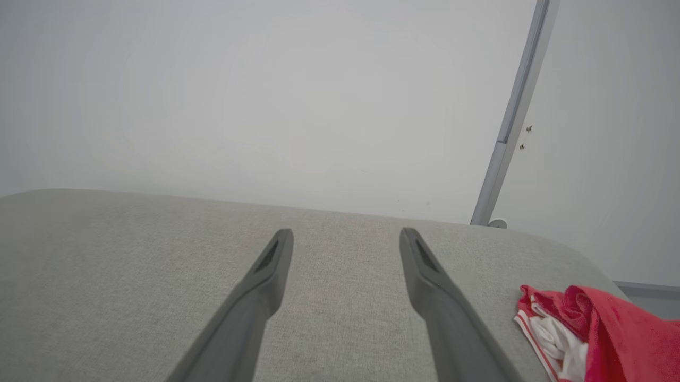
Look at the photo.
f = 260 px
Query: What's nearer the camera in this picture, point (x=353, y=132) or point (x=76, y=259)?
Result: point (x=76, y=259)
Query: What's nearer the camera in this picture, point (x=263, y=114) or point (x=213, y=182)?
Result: point (x=263, y=114)
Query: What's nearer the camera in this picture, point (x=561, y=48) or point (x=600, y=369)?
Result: point (x=600, y=369)
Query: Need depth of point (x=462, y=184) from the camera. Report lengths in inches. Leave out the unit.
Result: 21.9
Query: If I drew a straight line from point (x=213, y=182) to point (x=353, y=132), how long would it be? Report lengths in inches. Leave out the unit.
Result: 13.8
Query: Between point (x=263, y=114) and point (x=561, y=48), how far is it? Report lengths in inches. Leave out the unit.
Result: 22.2
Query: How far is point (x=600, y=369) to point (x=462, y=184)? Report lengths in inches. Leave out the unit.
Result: 16.8
